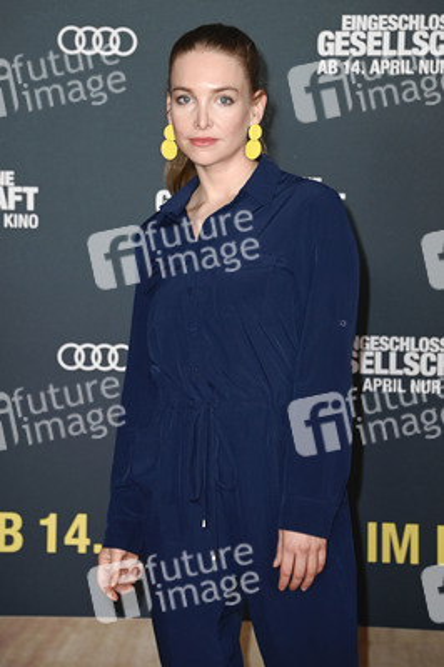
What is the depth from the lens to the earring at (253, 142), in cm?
407.0
